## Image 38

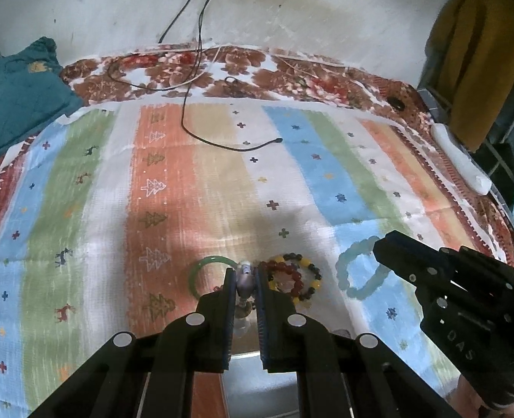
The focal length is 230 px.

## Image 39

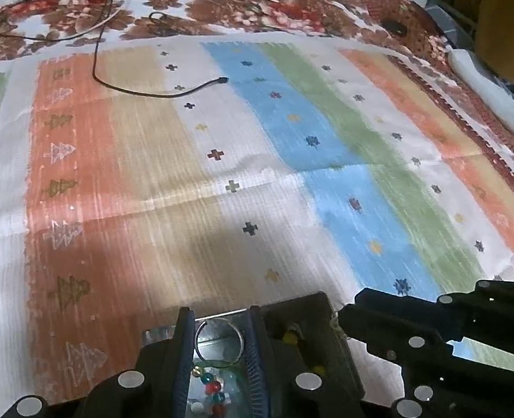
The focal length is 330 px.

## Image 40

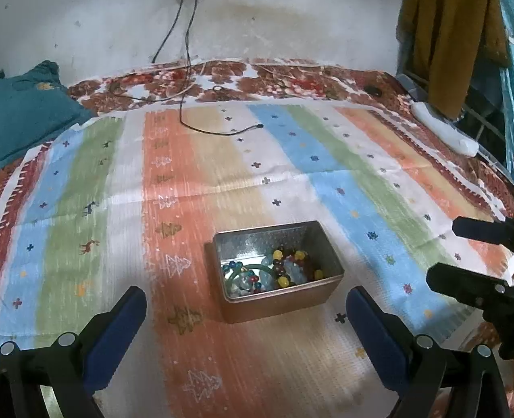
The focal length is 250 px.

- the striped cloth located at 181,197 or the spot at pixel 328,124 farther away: The spot at pixel 328,124.
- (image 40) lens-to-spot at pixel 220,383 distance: 210 millimeters.
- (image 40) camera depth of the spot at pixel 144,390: 187 millimeters.
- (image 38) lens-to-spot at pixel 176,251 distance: 295 millimeters.
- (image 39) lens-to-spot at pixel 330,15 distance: 829 millimeters.
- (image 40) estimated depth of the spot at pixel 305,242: 340 millimeters.
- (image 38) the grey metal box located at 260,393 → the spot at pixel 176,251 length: 211 millimeters.
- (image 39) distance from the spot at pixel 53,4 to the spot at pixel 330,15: 742 millimeters.
